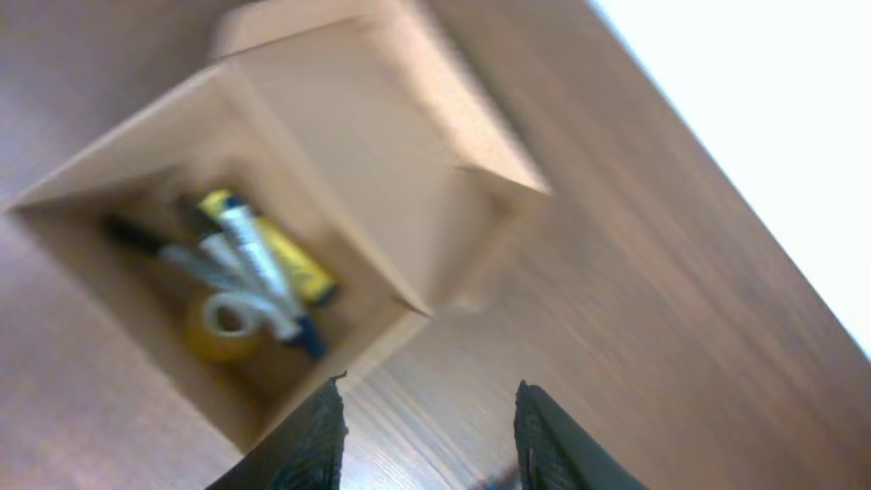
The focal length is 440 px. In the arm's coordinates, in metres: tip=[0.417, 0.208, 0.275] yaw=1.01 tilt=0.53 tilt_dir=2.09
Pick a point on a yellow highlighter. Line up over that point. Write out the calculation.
Yellow highlighter: at (316, 285)
Where the gripper would land: (343, 297)
Gap right in the image ≈ -0.022 m
Gap up in the image ≈ 0.011 m
Image right, in the arm's axes = (cos(yaw), sin(yaw)) = (cos(1.01), sin(1.01)) = (0.532, 0.847)
Image up, in the arm's axes = (-sin(yaw), cos(yaw)) = (-0.847, 0.532)
Move = gap right * image right + gap up * image up = -0.022 * (0.532, 0.847) + 0.011 * (-0.847, 0.532) = (-0.021, -0.013) m
New position = tip + move = (0.417, 0.208) + (-0.021, -0.013) = (0.396, 0.195) m
Length of the move = sqrt((-0.021)^2 + (-0.013)^2) = 0.025 m
Lined up before moving (within 0.02 m)? 0.025 >= 0.02, so no
